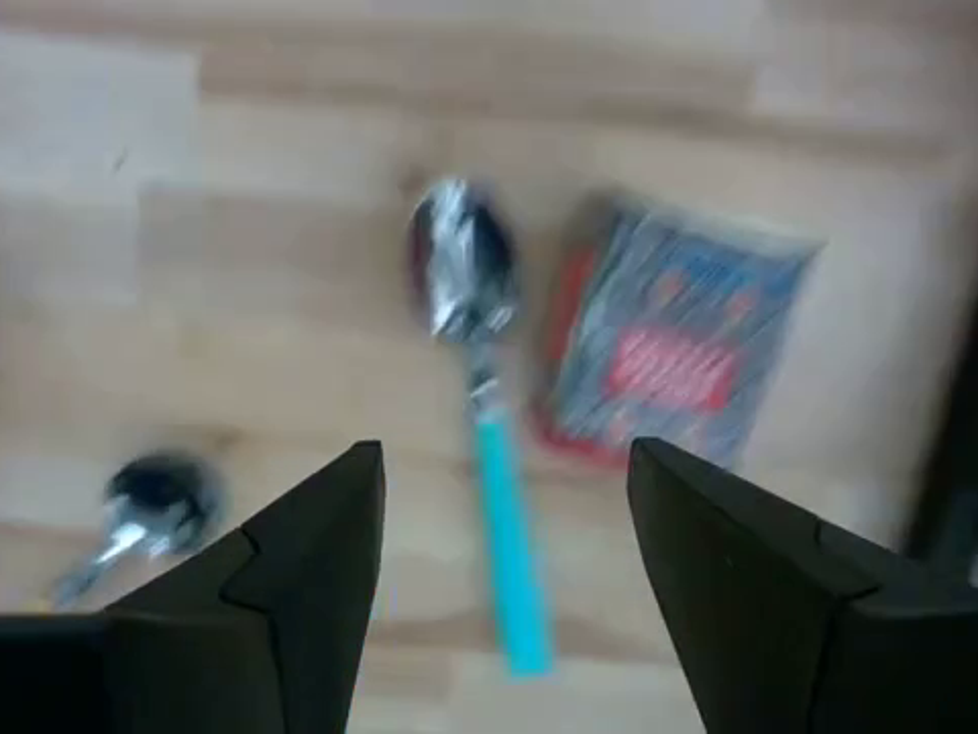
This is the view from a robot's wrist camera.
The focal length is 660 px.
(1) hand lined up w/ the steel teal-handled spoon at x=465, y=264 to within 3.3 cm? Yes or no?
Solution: Yes
